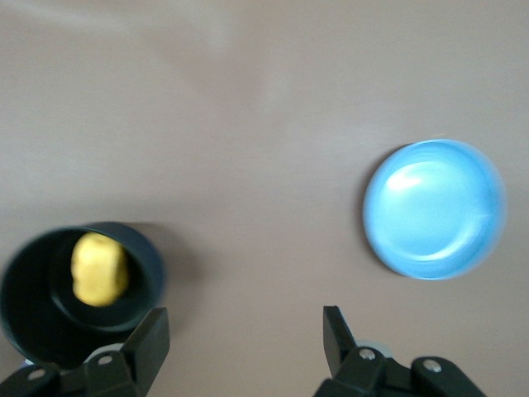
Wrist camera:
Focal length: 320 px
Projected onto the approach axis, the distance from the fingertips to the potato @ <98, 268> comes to 215 millimetres.
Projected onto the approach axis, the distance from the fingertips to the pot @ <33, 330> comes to 202 millimetres.
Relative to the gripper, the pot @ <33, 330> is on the left.
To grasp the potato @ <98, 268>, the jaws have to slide left.
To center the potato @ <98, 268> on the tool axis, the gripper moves 188 millimetres left and 48 millimetres down.
